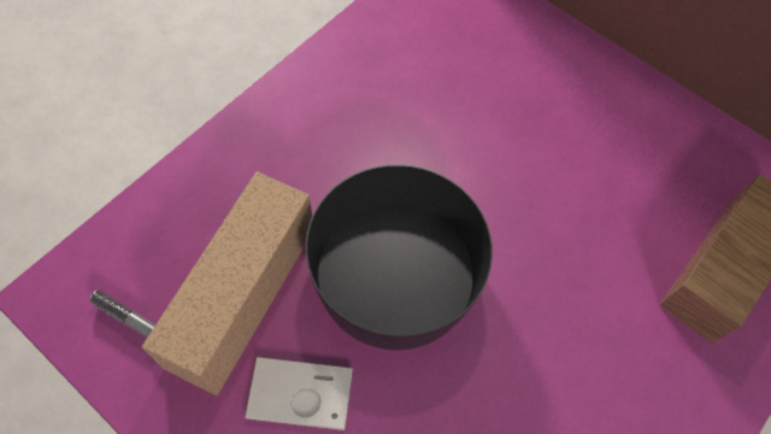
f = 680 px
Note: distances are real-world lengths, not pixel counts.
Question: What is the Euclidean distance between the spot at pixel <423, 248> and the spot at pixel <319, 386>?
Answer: 184 mm

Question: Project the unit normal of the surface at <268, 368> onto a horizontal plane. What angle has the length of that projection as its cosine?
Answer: 90 degrees

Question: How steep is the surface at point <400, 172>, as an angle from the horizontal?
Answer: 86 degrees

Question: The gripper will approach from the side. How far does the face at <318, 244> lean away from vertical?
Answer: 7 degrees

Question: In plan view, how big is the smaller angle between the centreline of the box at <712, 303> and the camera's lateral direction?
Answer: 50 degrees

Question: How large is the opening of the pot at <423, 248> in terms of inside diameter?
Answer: 179 mm

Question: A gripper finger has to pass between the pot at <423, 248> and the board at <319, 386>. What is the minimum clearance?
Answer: 28 mm

